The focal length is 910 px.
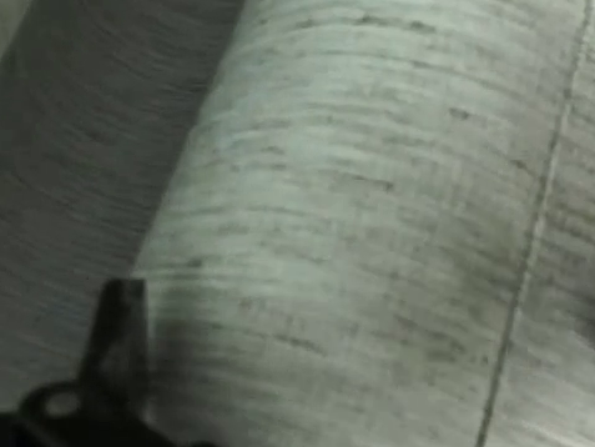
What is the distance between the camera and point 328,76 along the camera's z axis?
0.172 metres

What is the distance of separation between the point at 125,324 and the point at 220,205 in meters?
0.041

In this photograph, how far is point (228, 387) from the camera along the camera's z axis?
6.09 inches

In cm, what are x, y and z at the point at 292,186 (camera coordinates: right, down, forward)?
(-0.1, -0.7, 16.6)

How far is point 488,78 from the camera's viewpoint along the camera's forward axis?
167 mm

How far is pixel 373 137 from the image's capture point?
0.165 metres

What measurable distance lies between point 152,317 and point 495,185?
65 millimetres

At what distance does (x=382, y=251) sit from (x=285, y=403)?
3.1 cm

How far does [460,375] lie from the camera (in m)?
0.156

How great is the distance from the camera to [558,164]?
0.544ft

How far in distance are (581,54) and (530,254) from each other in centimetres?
3.9

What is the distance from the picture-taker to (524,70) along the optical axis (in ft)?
0.550

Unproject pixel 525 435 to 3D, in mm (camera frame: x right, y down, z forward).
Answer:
(37, 35, 157)

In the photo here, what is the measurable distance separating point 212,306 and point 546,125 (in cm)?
6.7

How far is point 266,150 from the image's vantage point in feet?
0.562

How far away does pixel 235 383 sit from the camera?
0.155m

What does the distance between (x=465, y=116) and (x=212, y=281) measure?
0.176 feet

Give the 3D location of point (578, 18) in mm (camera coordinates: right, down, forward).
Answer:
(51, -38, 172)
